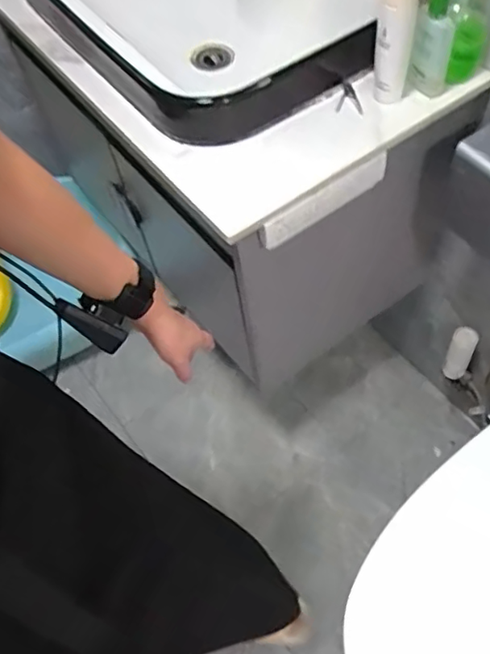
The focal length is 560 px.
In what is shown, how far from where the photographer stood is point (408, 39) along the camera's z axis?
77.9 centimetres

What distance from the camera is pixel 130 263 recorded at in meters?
0.573

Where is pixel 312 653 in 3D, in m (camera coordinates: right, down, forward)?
(0.143, 0.705, 1.099)

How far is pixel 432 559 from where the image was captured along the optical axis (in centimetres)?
84.3

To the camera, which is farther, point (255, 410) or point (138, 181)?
point (255, 410)

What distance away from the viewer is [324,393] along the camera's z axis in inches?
58.10

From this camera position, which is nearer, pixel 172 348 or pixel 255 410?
pixel 172 348

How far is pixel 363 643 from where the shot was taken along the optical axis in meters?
0.784

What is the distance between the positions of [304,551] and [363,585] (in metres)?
0.409

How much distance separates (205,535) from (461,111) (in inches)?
29.23

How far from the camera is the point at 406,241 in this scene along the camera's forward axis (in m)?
1.038

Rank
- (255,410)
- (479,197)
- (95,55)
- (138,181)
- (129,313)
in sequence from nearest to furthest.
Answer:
(129,313), (479,197), (95,55), (138,181), (255,410)

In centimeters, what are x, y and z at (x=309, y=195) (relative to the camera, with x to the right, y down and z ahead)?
(8.6, -16.0, 74.4)

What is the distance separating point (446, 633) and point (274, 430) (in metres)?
0.708

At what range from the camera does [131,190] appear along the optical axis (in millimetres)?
1081

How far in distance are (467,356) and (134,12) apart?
3.021ft

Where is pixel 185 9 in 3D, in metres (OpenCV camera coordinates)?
(-0.097, -0.555, 1.131)

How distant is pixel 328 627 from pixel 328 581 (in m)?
0.099

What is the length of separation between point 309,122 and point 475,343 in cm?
59.9

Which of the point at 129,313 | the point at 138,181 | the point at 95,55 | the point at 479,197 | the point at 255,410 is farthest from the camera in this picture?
the point at 255,410

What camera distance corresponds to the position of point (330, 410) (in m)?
1.450

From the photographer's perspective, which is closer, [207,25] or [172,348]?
[172,348]

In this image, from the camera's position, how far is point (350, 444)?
54.85 inches
